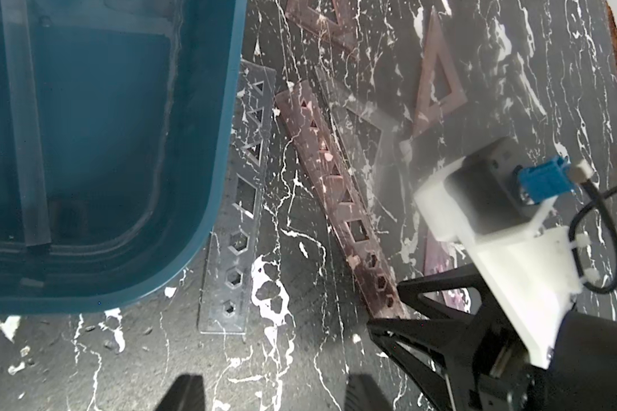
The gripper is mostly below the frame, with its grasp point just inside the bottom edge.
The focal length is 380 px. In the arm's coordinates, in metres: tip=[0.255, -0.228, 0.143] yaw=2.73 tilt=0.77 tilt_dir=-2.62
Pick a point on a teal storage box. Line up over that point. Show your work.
Teal storage box: at (205, 128)
Spot straight below the gripper: (156, 304)
Gap right in the image: about 0.010 m
Gap up in the image: about 0.083 m
Image right, in the arm's axes = (cos(yaw), sin(yaw)) = (cos(2.73), sin(2.73)) = (-0.916, 0.400)
Image up, in the arm's axes = (-sin(yaw), cos(yaw)) = (-0.400, -0.916)
Move = gap right * image right + gap up * image up = 0.010 * (-0.916, 0.400) + 0.083 * (-0.400, -0.916) = (-0.042, -0.072) m
Goal = tip + move = (0.255, -0.228) + (-0.042, -0.072) = (0.213, -0.300) m
Length of the move = sqrt((-0.042)^2 + (-0.072)^2) = 0.083 m
Already lined up (within 0.02 m)? 0.083 >= 0.02, so no
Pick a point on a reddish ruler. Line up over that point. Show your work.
Reddish ruler: at (338, 194)
Spot straight below the gripper: (156, 304)
Gap right in the image: about 0.126 m
Gap up in the image: about 0.062 m
Image right, in the arm's axes = (cos(yaw), sin(yaw)) = (cos(2.73), sin(2.73)) = (-0.916, 0.400)
Image up, in the arm's axes = (-sin(yaw), cos(yaw)) = (-0.400, -0.916)
Move = gap right * image right + gap up * image up = 0.126 * (-0.916, 0.400) + 0.062 * (-0.400, -0.916) = (-0.140, -0.006) m
Goal = tip + move = (0.255, -0.228) + (-0.140, -0.006) = (0.115, -0.234) m
Length of the move = sqrt((-0.140)^2 + (-0.006)^2) = 0.140 m
Already lined up (within 0.02 m)? 0.140 >= 0.02, so no
